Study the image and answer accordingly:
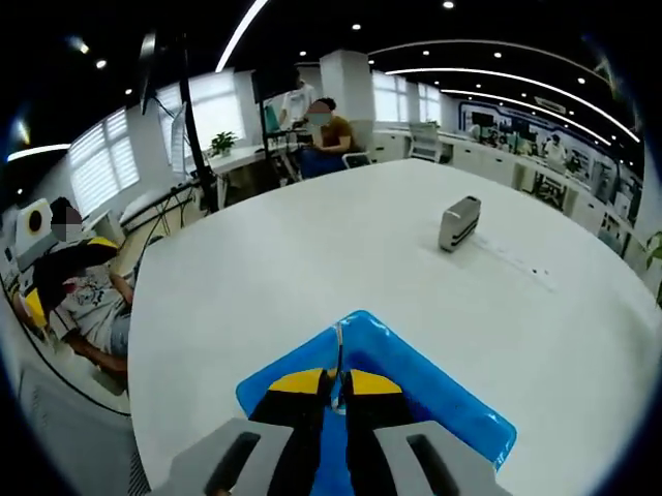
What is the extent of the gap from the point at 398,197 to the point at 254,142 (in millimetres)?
3857

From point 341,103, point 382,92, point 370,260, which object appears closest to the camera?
point 370,260

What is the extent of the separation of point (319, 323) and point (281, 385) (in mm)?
155

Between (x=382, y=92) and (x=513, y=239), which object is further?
(x=382, y=92)

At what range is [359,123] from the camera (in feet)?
5.844

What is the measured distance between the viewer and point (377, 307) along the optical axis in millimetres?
245

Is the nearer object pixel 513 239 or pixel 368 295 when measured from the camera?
pixel 368 295

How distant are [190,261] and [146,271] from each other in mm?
138

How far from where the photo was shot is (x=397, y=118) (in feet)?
14.334

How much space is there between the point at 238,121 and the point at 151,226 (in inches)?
94.92

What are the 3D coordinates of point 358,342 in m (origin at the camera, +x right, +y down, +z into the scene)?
(0.021, 0.067, 0.181)

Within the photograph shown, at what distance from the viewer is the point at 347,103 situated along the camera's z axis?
115.65 inches

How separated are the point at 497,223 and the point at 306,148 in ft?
6.054

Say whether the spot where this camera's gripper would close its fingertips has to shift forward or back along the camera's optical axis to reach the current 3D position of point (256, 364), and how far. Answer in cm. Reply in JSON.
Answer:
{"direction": "forward", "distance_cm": 6.9}

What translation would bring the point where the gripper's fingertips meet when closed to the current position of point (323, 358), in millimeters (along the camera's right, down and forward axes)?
(-12, 13, 39)

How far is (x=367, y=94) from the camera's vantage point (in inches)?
119.34

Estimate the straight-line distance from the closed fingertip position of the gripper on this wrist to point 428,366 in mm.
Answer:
62

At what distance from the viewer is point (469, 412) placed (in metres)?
0.104

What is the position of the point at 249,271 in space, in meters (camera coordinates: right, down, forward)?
(-0.128, 0.009, 0.318)

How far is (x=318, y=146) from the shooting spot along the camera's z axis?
187.7 cm

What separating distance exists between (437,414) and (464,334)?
0.102 metres

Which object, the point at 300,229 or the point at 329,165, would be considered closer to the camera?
the point at 300,229

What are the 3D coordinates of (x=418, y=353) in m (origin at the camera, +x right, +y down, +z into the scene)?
(0.060, 0.063, 0.139)

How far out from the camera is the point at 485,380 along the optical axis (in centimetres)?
15.2

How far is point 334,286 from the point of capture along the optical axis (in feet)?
0.911

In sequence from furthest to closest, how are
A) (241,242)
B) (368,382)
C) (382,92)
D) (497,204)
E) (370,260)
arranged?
1. (382,92)
2. (497,204)
3. (241,242)
4. (370,260)
5. (368,382)

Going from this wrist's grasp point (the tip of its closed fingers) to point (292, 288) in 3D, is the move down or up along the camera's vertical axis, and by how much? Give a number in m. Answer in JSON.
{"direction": "up", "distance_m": 0.031}
